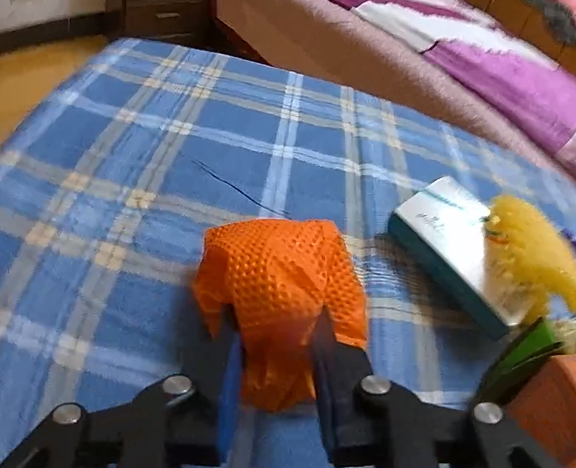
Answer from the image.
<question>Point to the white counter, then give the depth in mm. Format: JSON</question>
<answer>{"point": null, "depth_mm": null}</answer>
